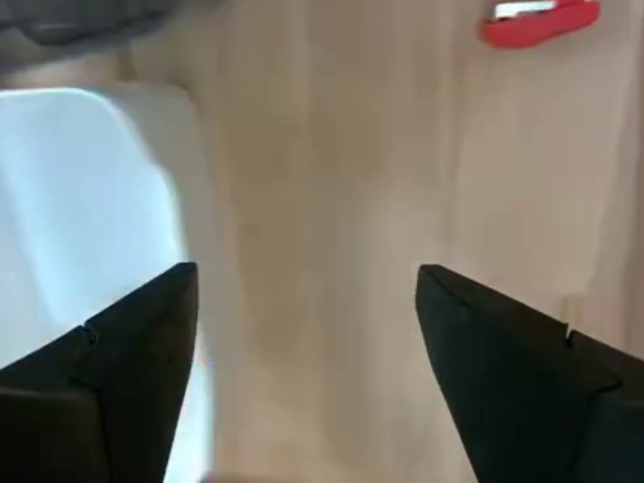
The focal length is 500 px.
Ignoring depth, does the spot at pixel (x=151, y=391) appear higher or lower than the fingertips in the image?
lower
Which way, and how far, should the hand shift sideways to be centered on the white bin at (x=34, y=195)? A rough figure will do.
15 cm to the left
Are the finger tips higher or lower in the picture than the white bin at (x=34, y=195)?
lower
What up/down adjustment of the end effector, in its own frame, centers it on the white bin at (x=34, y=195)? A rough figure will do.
4 cm down
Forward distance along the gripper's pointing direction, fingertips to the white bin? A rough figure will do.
18 cm
